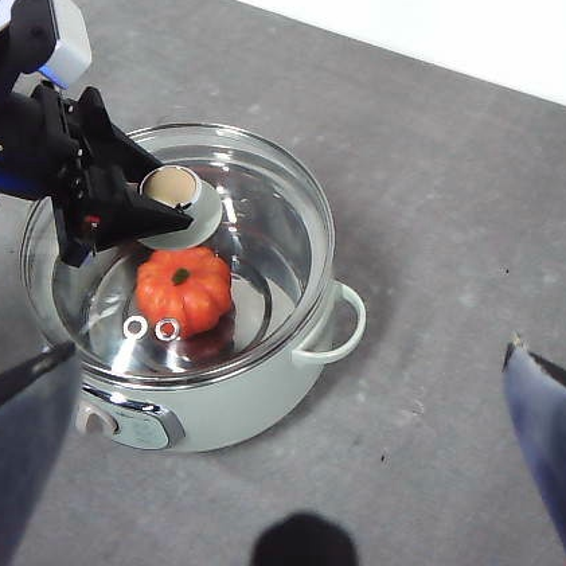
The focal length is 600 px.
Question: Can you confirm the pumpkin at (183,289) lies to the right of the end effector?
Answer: no

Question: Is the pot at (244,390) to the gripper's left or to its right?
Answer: left

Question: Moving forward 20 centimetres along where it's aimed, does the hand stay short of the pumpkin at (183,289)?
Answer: yes

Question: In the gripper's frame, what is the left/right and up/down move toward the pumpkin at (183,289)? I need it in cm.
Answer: 8.8 centimetres to the left, 13.9 centimetres down

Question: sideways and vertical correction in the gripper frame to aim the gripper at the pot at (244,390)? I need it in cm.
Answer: 3.5 centimetres to the left, 18.1 centimetres down

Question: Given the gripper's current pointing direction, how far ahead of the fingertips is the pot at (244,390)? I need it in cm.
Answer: 24.6 centimetres

